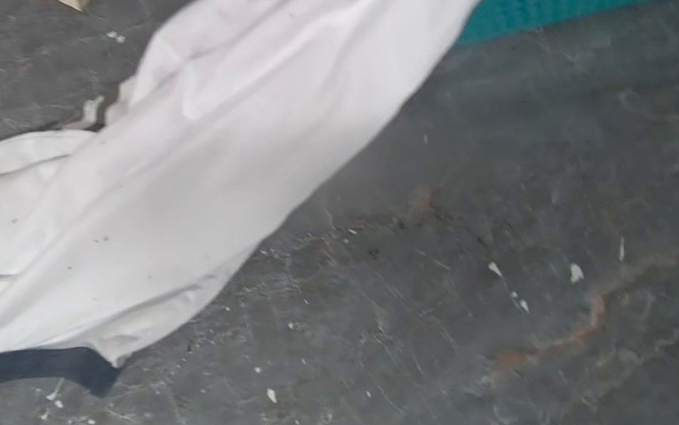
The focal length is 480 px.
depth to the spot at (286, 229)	0.30 meters
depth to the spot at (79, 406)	0.25 meters
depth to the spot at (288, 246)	0.30 meters
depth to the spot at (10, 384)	0.24 meters
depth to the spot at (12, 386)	0.24 meters
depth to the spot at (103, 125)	0.30 meters
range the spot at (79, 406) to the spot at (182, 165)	0.14 meters
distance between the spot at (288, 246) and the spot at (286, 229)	0.01 meters
